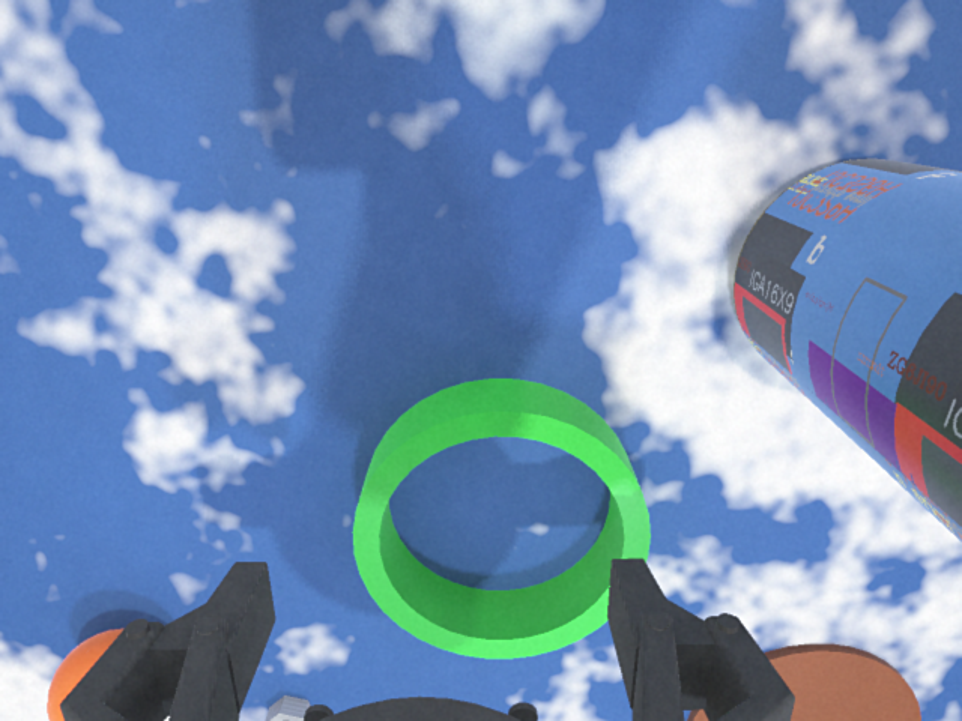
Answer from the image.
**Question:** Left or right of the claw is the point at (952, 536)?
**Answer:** Right

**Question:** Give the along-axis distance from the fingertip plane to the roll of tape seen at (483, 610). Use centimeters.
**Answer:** 4.8 centimeters

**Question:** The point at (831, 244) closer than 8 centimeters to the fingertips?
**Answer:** No

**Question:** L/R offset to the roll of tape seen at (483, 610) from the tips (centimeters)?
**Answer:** 1.1 centimeters right

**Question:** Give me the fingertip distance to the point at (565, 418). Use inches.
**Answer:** 2.4 inches

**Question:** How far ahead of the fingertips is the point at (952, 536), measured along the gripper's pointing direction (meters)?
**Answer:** 0.058 meters

